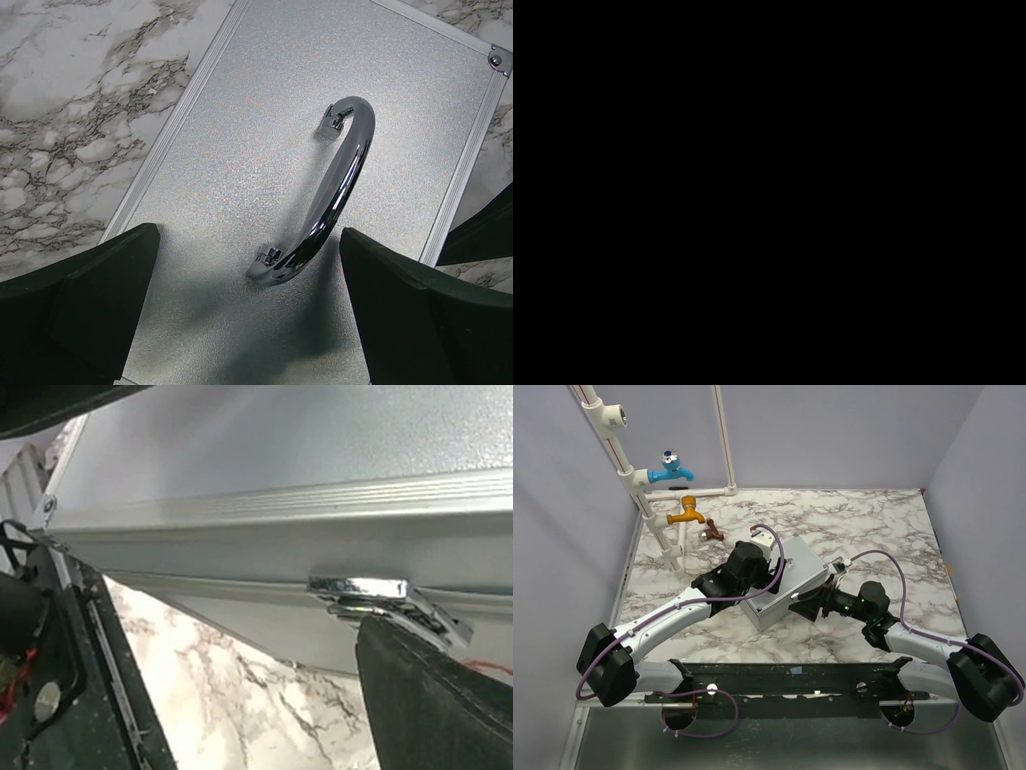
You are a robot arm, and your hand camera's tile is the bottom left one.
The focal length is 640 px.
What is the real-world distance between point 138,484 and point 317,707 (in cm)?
16.8

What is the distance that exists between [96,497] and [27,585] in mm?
333

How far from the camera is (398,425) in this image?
0.419 ft

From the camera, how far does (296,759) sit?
30.8 cm

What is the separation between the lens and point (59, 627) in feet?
1.600

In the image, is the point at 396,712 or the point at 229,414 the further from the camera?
the point at 229,414

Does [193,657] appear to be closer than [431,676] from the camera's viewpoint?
No

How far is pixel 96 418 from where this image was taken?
22.6cm

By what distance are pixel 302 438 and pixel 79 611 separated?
383 millimetres

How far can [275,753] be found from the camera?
12.52 inches

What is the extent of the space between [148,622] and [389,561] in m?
0.307

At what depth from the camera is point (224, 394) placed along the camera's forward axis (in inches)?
6.89

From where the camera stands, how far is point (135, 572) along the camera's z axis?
227mm

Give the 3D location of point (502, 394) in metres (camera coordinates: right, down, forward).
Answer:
(0.043, -0.032, 0.114)

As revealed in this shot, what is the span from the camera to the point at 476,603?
5.74 inches

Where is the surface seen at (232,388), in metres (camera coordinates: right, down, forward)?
(-0.007, -0.052, 0.174)

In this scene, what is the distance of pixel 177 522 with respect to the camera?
16.5cm

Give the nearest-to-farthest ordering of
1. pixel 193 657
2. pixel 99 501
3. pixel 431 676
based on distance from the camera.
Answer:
pixel 431 676 < pixel 99 501 < pixel 193 657

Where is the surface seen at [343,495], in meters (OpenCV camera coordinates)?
(0.017, -0.017, 0.130)

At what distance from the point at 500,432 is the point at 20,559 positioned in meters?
0.538

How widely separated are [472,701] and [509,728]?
0.035 feet

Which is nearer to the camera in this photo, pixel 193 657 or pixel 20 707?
pixel 193 657

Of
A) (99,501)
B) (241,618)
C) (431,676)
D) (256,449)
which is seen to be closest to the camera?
(431,676)
